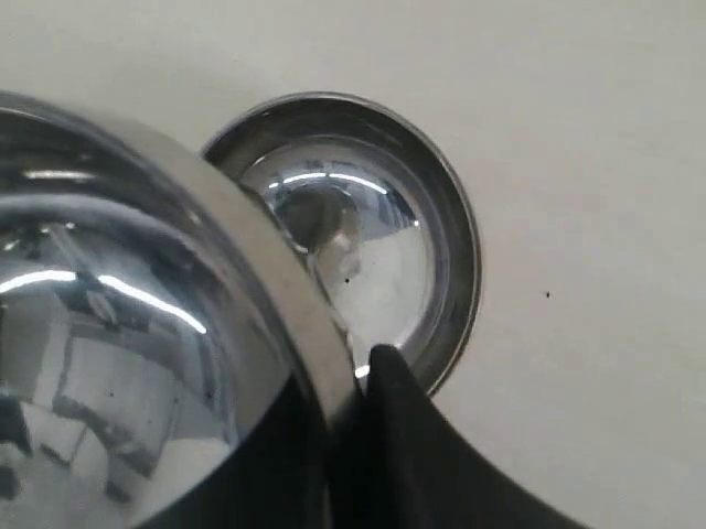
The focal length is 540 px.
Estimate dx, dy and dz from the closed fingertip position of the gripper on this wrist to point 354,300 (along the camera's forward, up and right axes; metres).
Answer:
(0.142, 0.004, 0.002)

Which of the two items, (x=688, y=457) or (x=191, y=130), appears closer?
(x=688, y=457)

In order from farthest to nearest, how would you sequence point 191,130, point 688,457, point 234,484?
point 191,130
point 688,457
point 234,484

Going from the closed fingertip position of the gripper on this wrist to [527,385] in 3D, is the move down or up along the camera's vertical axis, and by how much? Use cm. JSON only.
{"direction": "down", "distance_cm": 3.0}

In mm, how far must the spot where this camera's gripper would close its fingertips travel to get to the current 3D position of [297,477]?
52

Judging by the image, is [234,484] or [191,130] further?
[191,130]

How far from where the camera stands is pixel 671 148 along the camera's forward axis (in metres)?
0.227

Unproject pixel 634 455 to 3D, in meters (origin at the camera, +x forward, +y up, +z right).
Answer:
(0.222, -0.086, 0.115)

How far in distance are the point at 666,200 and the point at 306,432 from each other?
20.4 cm

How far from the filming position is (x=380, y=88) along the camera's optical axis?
27.7 cm

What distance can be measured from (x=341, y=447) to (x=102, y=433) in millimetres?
96

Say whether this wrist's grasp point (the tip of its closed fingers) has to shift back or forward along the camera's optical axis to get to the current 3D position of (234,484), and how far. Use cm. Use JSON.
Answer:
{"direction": "back", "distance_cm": 5.3}

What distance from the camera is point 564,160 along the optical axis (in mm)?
242

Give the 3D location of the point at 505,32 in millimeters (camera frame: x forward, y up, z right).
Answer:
(256, 99, 72)

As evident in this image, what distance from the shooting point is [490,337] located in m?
0.246

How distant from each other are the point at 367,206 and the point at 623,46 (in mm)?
131

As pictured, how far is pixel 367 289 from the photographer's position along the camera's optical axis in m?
0.262

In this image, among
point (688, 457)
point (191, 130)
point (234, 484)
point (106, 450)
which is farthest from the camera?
point (191, 130)

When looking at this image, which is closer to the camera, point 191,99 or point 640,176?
point 640,176

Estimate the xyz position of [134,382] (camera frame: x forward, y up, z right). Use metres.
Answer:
(0.148, -0.038, -0.059)

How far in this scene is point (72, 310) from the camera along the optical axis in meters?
0.150

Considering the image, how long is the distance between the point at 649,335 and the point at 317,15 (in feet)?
0.734

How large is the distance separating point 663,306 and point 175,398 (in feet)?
0.624

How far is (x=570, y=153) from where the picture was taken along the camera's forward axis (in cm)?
24.1

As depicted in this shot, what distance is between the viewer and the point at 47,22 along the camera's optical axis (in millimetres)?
367

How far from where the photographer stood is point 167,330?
0.149 metres

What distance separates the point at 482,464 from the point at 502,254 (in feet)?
0.598
